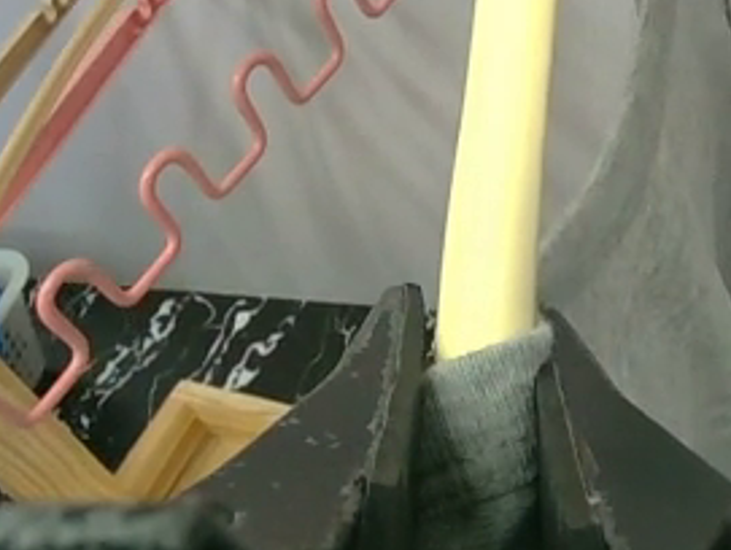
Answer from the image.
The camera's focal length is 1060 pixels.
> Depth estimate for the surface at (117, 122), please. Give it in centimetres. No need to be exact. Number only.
78
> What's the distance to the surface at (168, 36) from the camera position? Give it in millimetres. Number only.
687
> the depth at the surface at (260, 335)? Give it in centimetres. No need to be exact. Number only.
87
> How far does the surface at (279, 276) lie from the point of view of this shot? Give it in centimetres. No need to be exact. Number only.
87
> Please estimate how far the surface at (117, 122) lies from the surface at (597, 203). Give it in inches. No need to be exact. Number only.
26
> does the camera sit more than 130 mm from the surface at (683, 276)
yes
